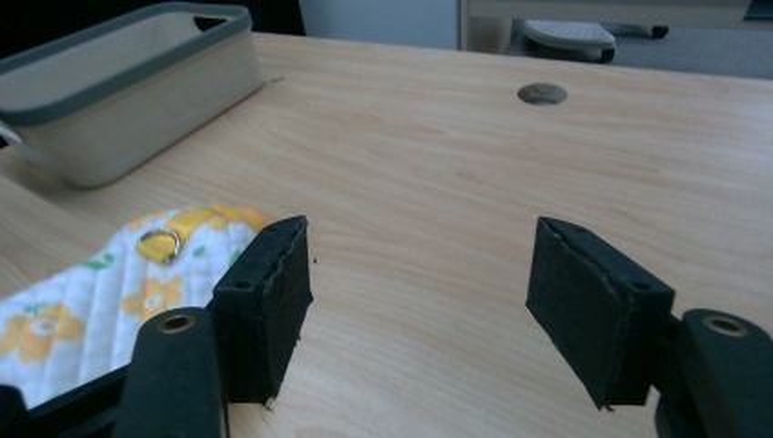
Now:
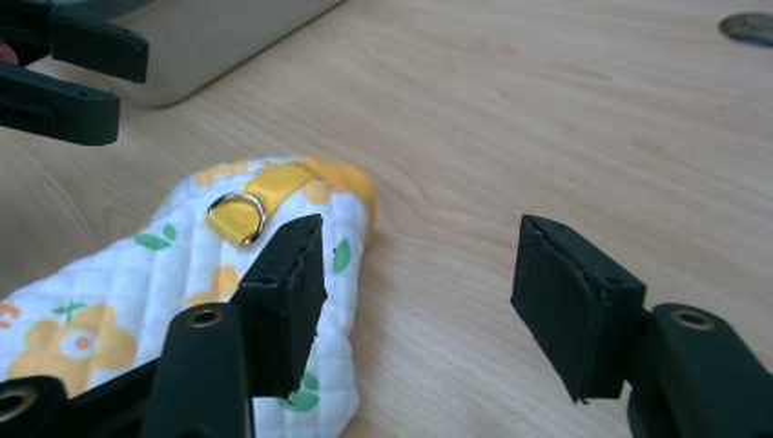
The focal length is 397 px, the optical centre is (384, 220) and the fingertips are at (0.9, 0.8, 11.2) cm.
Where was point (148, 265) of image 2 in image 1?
[93, 279]
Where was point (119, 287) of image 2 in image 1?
[72, 293]
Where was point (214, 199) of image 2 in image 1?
[143, 234]
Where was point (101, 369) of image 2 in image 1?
[60, 340]
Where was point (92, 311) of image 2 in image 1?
[52, 308]
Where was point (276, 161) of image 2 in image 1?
[189, 208]
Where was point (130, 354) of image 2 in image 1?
[81, 332]
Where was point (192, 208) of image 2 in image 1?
[125, 243]
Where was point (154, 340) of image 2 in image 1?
[98, 323]
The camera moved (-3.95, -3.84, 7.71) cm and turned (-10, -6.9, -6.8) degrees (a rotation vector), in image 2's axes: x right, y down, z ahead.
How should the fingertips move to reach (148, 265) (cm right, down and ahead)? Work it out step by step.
Same point in image 1: (93, 279)
Lens distortion: small
With the camera's turn undone = (93, 279) rotated by (10, 6.9, 6.8) degrees = (161, 178)
Parallax in y = 178 − 265 = -87 px
Pixels from centre = 178 − 220 = -42 px
Depth = (focal length × move down − pixels from centre × move ahead) / parallax = (397 × (-3.84) − (-42) × 7.71) / (-87) = (-1524.48 − (-323.82)) / (-87) = -1200.66 / (-87) = 13.8 cm
Right of the camera = (x − centre x) × depth / focal length = (148 − 384) × 13.8 / 397 = -8.2 cm
Down from the camera = (y − centre y) × depth / focal length = (265 − 220) × 13.8 / 397 = 1.6 cm
From the fingertips = (right, down, depth) − fingertips = (-8.2, 1.6, 13.8) − (0.9, 0.8, 11.2) = (-9.1, 0.8, 2.6) cm
Between the fingers? no
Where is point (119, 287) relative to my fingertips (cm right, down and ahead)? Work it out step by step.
Same point in image 1: (72, 293)
Lens distortion: small
With the camera's turn undone = (72, 293) rotated by (10, 6.9, 6.8) degrees = (143, 189)
Parallax in y = 189 − 287 = -98 px
Pixels from centre = 189 − 220 = -31 px
Depth = (focal length × move down − pixels from centre × move ahead) / parallax = (397 × (-3.84) − (-31) × 7.71) / (-98) = (-1524.48 − (-239.01)) / (-98) = -1285.47 / (-98) = 13.1 cm
Right of the camera ≈ -8.9 cm
Down from the camera ≈ 2.2 cm
From the fingertips = (right, down, depth) − fingertips = (-8.9, 2.2, 13.1) − (0.9, 0.8, 11.2) = (-9.8, 1.4, 1.9) cm
Between the fingers? no
